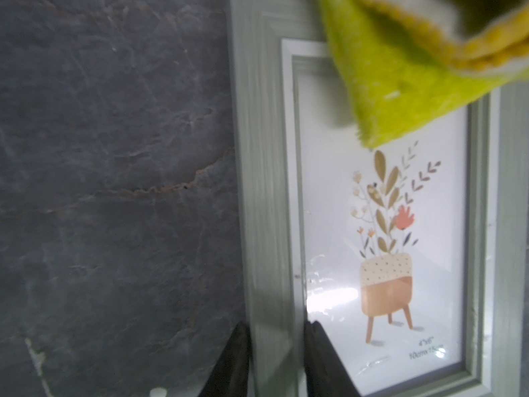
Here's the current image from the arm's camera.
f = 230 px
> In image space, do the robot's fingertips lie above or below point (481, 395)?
In the frame, the robot's fingertips are above point (481, 395).
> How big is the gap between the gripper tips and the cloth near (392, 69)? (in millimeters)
The fingertips are 102 mm from the cloth near (392, 69).
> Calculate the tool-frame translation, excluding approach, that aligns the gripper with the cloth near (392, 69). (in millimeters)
Aligning the claw with the cloth near (392, 69) in gripper coordinates takes 39 mm right and 91 mm up.
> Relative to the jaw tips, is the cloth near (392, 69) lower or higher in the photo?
In the photo, the cloth near (392, 69) appears higher than the jaw tips.
